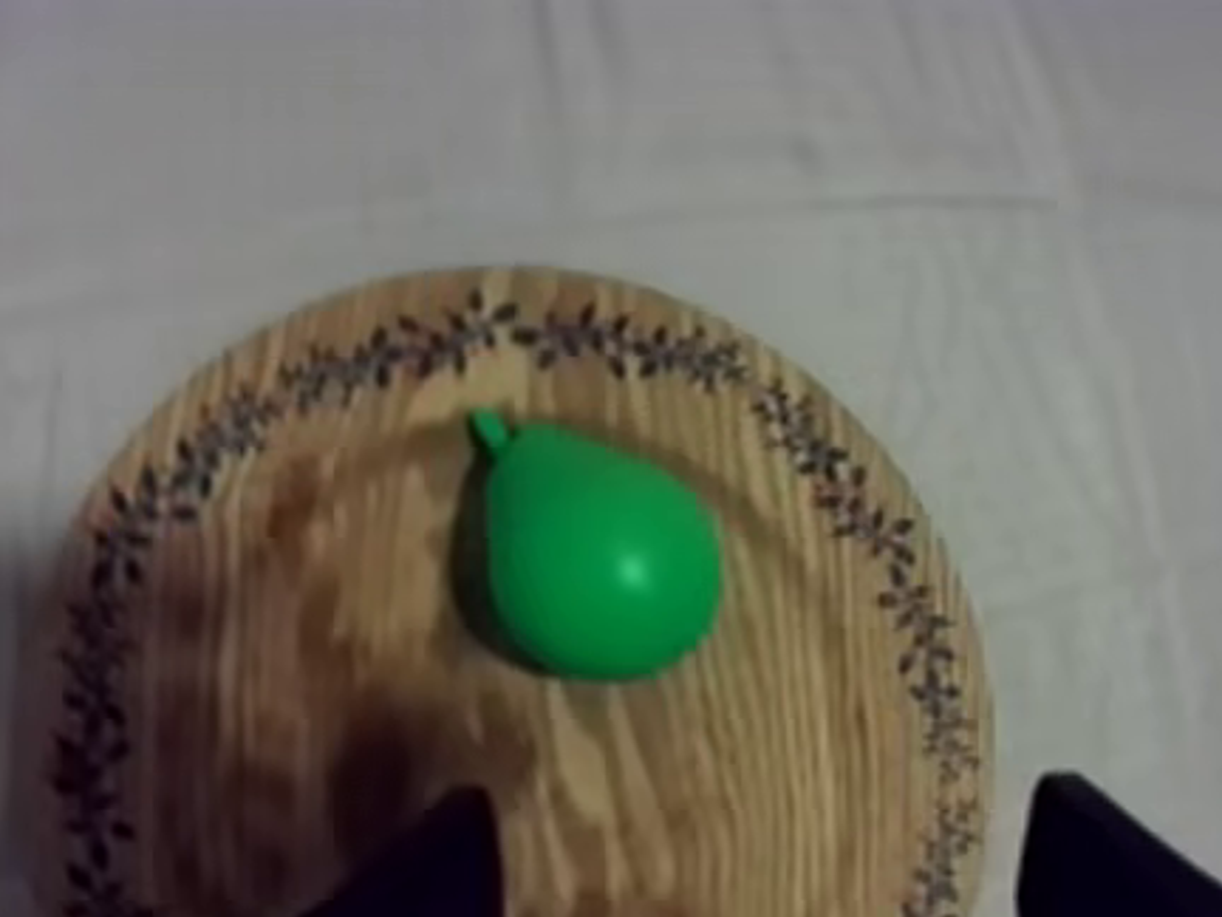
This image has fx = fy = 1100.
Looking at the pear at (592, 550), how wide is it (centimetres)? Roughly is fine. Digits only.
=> 8
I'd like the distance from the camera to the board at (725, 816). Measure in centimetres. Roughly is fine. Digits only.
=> 35
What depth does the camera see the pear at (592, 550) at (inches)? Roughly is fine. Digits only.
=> 12
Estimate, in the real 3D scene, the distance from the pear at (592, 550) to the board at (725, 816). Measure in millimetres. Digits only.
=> 104
